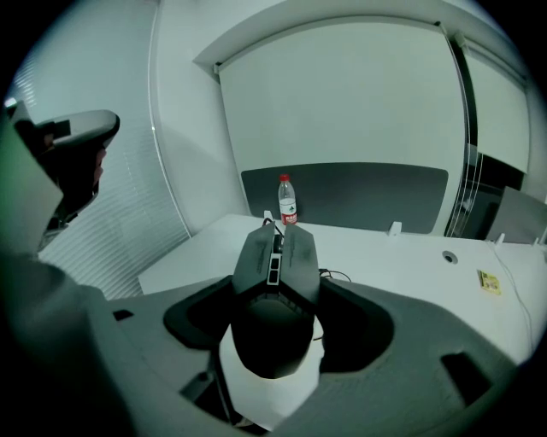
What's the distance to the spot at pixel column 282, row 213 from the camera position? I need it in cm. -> 49.1cm or so.
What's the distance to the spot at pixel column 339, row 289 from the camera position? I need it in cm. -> 7.1cm.
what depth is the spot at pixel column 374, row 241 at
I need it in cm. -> About 37.3cm.
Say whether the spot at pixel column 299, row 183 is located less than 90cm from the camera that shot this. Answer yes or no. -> Yes
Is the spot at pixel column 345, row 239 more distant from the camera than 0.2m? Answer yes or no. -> Yes
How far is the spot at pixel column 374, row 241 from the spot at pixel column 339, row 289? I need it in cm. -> They're about 42.8cm apart.
